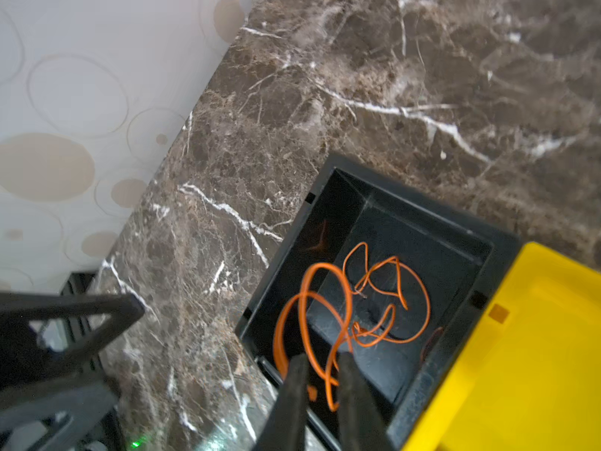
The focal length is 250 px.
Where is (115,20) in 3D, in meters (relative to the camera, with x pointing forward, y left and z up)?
(0.359, 0.244, 0.257)

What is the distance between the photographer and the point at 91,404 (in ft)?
0.37

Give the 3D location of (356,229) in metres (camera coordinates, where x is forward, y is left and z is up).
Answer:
(0.231, -0.054, -0.004)

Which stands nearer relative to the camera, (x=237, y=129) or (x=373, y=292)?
(x=373, y=292)

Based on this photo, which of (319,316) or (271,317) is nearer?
(271,317)

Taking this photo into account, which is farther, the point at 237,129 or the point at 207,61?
the point at 207,61

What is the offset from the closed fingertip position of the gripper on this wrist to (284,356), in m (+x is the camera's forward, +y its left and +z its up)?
(0.125, 0.020, -0.056)

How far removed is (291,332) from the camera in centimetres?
23.2

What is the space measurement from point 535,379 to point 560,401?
0.01 m

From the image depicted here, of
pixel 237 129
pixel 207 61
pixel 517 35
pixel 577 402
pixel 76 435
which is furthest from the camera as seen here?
pixel 207 61

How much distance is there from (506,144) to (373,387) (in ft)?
0.68

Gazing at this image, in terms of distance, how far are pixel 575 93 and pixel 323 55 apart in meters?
0.24

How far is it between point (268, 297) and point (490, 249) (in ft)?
0.46

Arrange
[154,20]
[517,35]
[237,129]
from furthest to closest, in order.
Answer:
[154,20] → [237,129] → [517,35]

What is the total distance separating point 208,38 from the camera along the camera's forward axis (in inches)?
17.05

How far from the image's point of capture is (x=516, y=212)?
17.2 cm

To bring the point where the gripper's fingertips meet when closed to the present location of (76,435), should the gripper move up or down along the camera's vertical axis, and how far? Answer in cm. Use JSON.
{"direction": "down", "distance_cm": 3.0}

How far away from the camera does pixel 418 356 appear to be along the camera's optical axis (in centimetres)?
18.6

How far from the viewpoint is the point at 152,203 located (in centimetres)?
42.3

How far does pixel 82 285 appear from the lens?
0.51 metres

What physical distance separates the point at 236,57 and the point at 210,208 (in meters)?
0.22

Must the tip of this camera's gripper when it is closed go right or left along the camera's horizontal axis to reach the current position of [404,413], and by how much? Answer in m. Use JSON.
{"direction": "right", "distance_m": 0.044}

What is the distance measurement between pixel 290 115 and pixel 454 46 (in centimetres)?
17.9

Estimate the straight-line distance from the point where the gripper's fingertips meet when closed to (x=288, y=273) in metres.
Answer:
0.10

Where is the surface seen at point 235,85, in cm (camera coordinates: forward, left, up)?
(36.9, 9.0, 18.7)

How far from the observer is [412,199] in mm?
139

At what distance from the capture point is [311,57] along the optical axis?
12.01 inches
